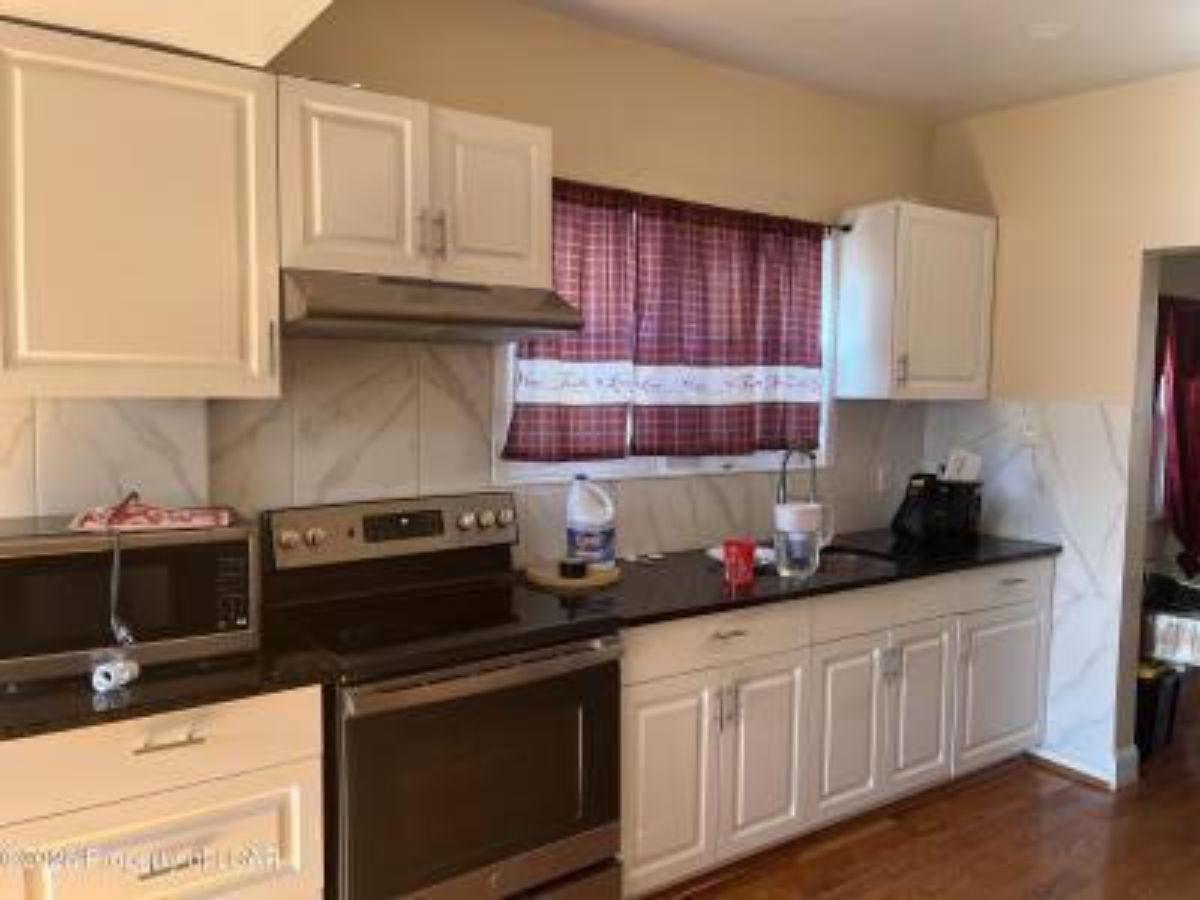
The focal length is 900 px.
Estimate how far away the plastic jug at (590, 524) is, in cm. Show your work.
Opposite edges: (588, 477), (588, 564)
Real size ~ 28.2 cm
Size in pixels = 564 - 477 = 87 px
Depth = focal length * real size / size in pixels = 900 * 28.2 / 87 = 291.7 cm
